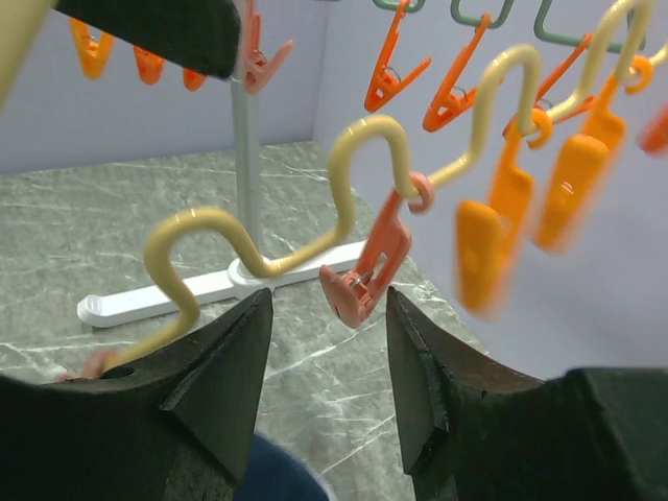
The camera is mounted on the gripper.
How far from the camera would you say the spot at (210, 204) is? Roughly is fine. Reply in plain English.

The spot at (210, 204) lies at roughly 63 cm from the camera.

Say the depth of the spot at (531, 32). Roughly is fine. Reply in plain English.

The depth at the spot at (531, 32) is 38 cm.

Estimate the depth separation of the salmon clip at pixel (365, 276) relative to the spot at (429, 365). Roughly is fine. Reply in plain English.

The salmon clip at pixel (365, 276) sits deeper in the scene than the spot at (429, 365), by 7 cm.

Find the depth of the spot at (112, 280). Roughly is fine. Reply in plain English.

Relative to the camera, the spot at (112, 280) sits at a depth of 50 cm.

